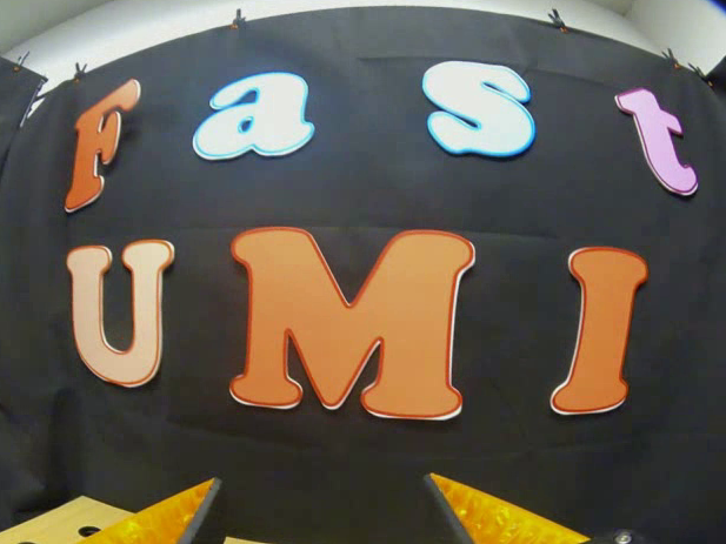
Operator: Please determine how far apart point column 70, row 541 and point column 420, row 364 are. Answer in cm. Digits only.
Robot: 81.8
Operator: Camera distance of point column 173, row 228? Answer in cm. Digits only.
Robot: 59.1
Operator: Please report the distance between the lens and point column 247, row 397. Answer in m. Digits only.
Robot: 0.541
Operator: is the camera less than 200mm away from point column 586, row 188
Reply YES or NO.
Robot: NO
